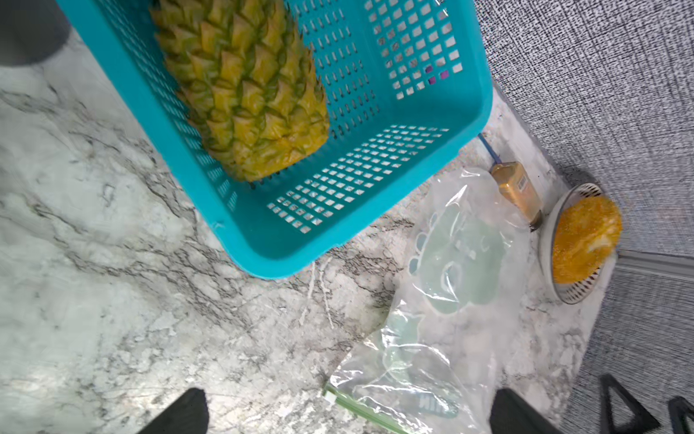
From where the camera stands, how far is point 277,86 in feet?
0.613

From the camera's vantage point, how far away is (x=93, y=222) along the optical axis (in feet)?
0.728

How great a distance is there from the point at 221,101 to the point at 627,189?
2.323 feet

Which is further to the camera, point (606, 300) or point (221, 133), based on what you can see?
point (606, 300)

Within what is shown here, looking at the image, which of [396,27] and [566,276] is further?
[566,276]

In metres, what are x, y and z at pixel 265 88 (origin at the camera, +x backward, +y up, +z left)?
(-0.186, 0.074, 0.051)

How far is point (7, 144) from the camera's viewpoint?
19.8 centimetres

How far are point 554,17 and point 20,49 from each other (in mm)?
501

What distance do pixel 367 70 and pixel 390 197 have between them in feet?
0.531

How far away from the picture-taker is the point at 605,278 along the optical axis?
2.217ft

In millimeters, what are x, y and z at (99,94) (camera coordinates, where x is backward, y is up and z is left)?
(-221, 85, 185)

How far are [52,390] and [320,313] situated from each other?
0.227 meters

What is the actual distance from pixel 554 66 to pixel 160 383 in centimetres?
58.0

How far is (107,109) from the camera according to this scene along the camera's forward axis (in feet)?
0.735

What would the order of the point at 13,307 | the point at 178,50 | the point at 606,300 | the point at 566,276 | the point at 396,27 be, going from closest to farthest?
the point at 178,50
the point at 13,307
the point at 396,27
the point at 566,276
the point at 606,300

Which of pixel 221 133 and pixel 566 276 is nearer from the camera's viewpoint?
pixel 221 133

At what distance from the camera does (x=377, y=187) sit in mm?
232

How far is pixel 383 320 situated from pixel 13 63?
0.386m

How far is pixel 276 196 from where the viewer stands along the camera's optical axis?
0.280 metres

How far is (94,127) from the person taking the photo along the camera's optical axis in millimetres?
220

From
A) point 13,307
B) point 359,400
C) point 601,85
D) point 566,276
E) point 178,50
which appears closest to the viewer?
point 178,50

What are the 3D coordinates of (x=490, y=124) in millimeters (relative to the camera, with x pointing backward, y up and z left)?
(-438, 123, -208)

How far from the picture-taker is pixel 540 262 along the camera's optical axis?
524 mm
